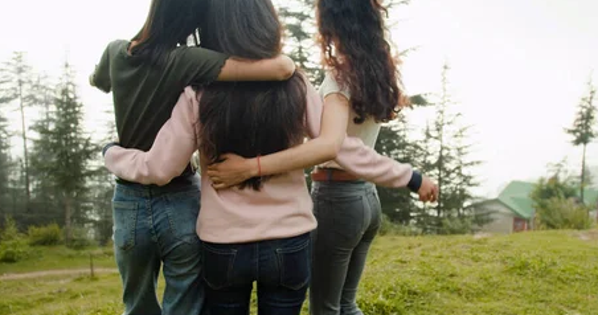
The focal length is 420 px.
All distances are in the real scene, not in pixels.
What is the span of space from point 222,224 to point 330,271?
0.64 meters

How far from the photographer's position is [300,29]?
48.0ft

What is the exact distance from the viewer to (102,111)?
26660 millimetres

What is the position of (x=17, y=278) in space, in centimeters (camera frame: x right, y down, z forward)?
(-837, 359, 1260)

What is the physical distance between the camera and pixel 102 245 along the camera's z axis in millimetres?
21404

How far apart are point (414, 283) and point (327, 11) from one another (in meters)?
3.08

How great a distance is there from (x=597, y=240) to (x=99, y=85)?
927cm

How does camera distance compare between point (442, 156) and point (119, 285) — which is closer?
point (119, 285)

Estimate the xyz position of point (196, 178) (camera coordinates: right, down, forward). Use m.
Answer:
(-0.43, 0.08, 1.74)

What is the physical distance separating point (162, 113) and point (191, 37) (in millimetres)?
328

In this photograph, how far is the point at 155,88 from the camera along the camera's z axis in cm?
149

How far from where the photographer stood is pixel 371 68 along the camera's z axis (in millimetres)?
1756

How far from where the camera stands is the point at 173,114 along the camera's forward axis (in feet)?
4.77

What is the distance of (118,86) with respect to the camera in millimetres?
1574

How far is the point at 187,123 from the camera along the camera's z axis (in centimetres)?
144

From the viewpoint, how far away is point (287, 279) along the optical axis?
4.89 feet

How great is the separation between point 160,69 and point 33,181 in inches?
1361

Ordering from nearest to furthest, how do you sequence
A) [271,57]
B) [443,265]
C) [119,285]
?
[271,57]
[443,265]
[119,285]

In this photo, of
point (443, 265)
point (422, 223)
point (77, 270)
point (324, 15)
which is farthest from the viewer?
point (422, 223)

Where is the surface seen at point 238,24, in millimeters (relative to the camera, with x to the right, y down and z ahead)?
(-213, -470, 1462)

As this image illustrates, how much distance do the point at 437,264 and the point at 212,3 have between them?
180 inches

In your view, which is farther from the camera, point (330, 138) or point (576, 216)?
point (576, 216)

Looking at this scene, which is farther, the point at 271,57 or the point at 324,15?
the point at 324,15
